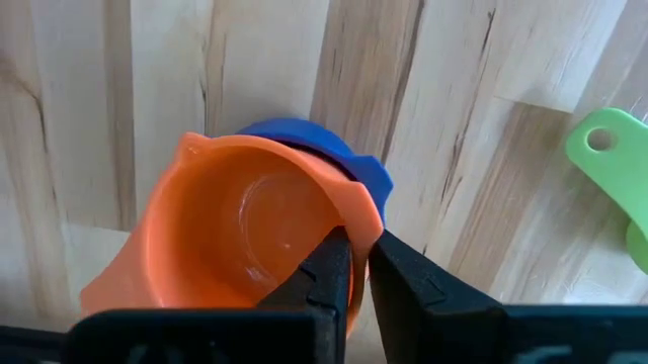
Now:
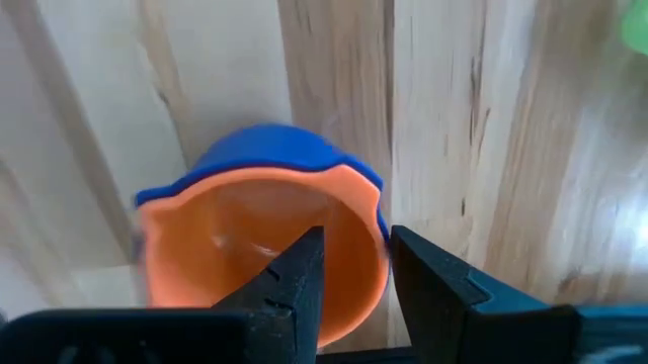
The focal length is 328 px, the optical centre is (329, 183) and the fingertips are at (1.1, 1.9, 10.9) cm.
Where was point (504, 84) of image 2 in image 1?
[477, 160]
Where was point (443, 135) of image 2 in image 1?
[422, 188]
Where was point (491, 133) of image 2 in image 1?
[459, 197]
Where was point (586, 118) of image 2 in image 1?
[535, 202]
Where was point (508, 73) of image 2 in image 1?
[482, 153]
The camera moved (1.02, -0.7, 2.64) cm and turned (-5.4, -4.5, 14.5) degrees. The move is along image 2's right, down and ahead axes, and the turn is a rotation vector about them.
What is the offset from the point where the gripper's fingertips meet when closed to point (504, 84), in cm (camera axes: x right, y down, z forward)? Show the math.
In image 1: (477, 160)
Lens distortion: small
With the camera's turn undone = (477, 160) rotated by (5.4, 4.5, -14.5) degrees = (497, 85)
Shift in x = 497 − 504 = -7 px, too small to triangulate
Depth by eye ≈ 14.2 cm
Right of the camera = (x − centre x) × depth ÷ focal length = (504 − 329) × 14.2 ÷ 328 = 7.6 cm
Down from the camera = (y − centre y) × depth ÷ focal length = (84 − 183) × 14.2 ÷ 328 = -4.3 cm
From the fingertips = (right, down, depth) − fingertips = (7.6, -4.3, 14.2) − (1.1, 1.9, 10.9) = (6.5, -6.2, 3.3) cm
Between the fingers? no
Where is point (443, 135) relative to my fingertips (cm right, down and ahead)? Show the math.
In image 1: (422, 188)
Lens distortion: small
With the camera's turn undone = (422, 188) rotated by (5.4, 4.5, -14.5) degrees = (445, 130)
Shift in y = 130 − 135 = -5 px, too small to triangulate
Depth by eye ≈ 15.3 cm
Right of the camera = (x − centre x) × depth ÷ focal length = (443 − 329) × 15.3 ÷ 328 = 5.3 cm
Down from the camera = (y − centre y) × depth ÷ focal length = (135 − 183) × 15.3 ÷ 328 = -2.2 cm
From the fingertips = (right, down, depth) − fingertips = (5.3, -2.2, 15.3) − (1.1, 1.9, 10.9) = (4.2, -4.1, 4.4) cm
Between the fingers? no
